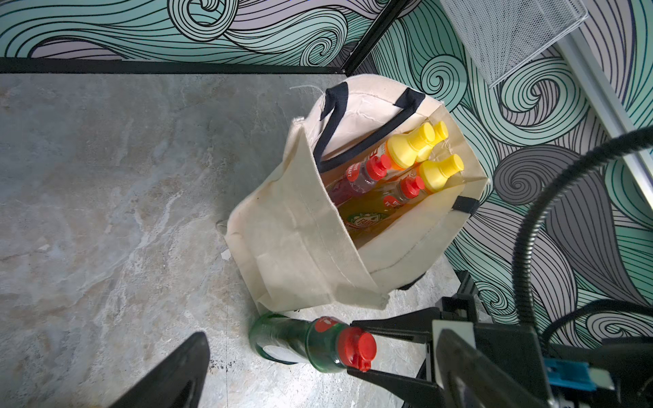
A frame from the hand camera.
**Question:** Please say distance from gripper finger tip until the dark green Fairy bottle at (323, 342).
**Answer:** 152 mm

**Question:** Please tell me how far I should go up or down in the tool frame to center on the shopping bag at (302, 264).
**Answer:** 64 mm down

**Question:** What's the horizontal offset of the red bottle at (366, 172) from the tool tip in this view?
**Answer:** 61 mm to the right

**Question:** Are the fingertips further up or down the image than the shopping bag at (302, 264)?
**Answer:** down

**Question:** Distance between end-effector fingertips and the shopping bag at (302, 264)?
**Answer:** 138 mm

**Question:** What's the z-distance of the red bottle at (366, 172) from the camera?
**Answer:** 319 mm

